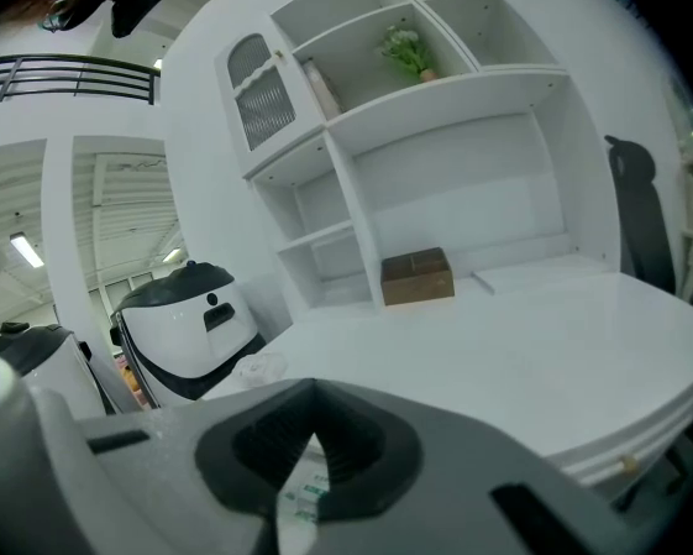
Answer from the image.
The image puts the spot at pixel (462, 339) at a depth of 28.5 cm.
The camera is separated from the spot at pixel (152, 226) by 218.9 cm.
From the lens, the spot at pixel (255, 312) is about 97.5 cm away.
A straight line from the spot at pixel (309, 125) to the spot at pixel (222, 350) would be 79.5 cm long.
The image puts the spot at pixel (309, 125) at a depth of 39.5 cm.
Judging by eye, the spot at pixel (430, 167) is 55.9 cm from the camera.
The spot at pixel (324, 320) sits 53.6 cm from the camera.
